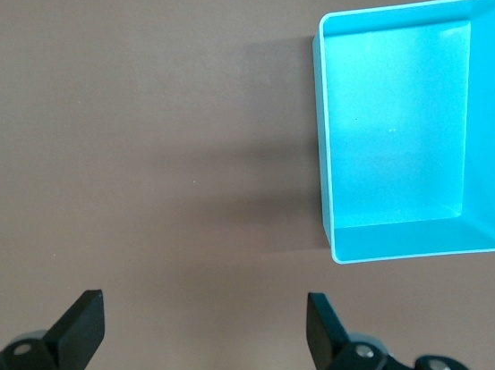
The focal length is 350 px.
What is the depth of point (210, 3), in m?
0.493
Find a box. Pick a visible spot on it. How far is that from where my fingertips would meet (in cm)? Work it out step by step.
Where the fingertips would meet: pixel (208, 301), depth ≈ 16.4 cm
Box: pixel (325, 139), depth ≈ 44.5 cm
Ahead = object depth - fingertip depth = 44.5 - 16.4 = 28.1 cm
Right of the fingertips ≈ 13.2 cm
Down from the fingertips ≈ -10.6 cm
Total distance = √(ahead² + right² + down²) = √(28.1² + 13.2² + (-10.6)²) = 32.8 cm
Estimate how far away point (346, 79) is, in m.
0.515
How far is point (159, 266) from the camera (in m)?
0.579
